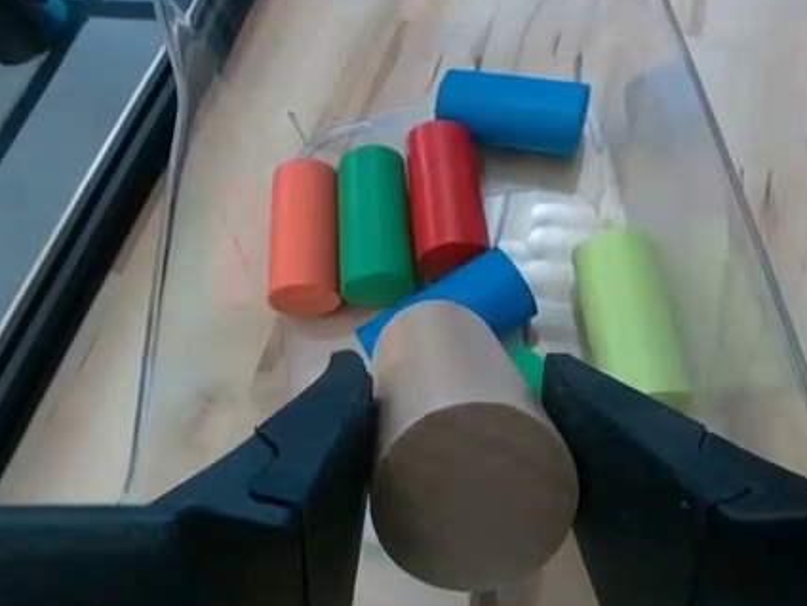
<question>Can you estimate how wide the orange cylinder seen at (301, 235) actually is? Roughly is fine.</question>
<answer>The physical width of the orange cylinder seen at (301, 235) comes out to 3 cm.</answer>
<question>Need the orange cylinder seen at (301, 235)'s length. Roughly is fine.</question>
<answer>In real life, the orange cylinder seen at (301, 235) is about 7 cm long.</answer>
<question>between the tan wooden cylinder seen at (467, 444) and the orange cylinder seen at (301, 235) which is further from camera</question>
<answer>Between the tan wooden cylinder seen at (467, 444) and the orange cylinder seen at (301, 235), the greater distance from the camera belongs to the orange cylinder.</answer>
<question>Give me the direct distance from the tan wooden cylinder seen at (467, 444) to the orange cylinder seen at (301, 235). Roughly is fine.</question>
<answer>Straight-line distance, the tan wooden cylinder seen at (467, 444) to the orange cylinder seen at (301, 235): 17 cm.</answer>
